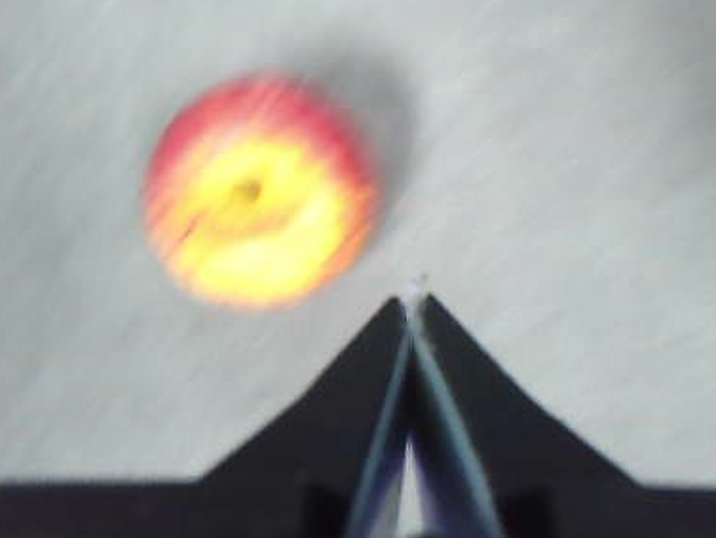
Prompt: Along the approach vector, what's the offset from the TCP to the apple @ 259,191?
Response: Still 13.0 centimetres.

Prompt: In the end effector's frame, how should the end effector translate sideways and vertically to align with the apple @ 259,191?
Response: Move 4.9 centimetres to the left and 3.6 centimetres down.

